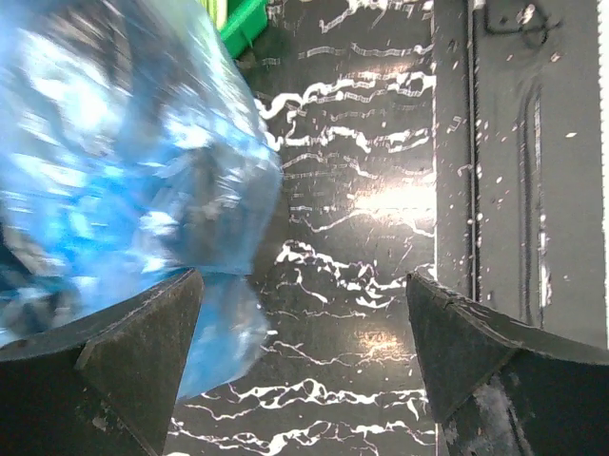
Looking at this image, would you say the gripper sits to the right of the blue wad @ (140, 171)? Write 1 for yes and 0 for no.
1
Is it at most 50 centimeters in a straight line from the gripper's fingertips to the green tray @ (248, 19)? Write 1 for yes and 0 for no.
1
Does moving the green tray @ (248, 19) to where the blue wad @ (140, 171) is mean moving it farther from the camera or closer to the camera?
closer
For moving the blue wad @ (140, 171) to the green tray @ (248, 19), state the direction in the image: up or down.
up
